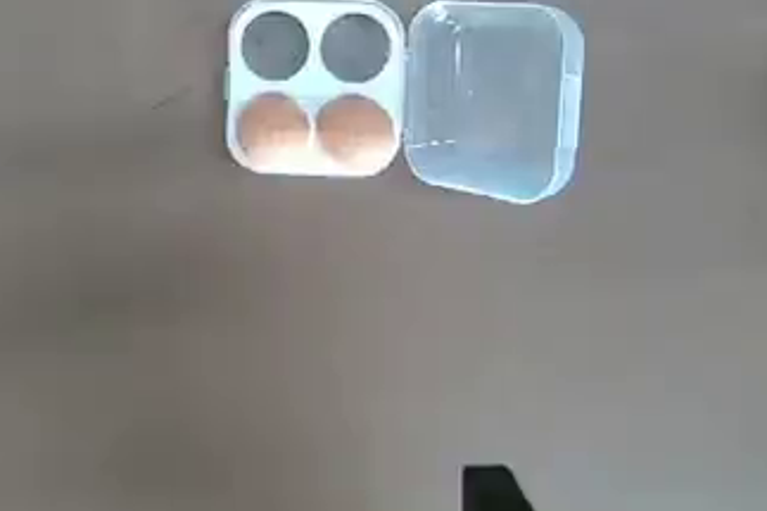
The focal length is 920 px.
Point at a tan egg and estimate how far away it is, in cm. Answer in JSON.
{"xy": [355, 129], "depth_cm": 52.5}
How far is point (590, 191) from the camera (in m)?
0.565
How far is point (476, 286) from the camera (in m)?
0.578
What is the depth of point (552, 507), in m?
0.596
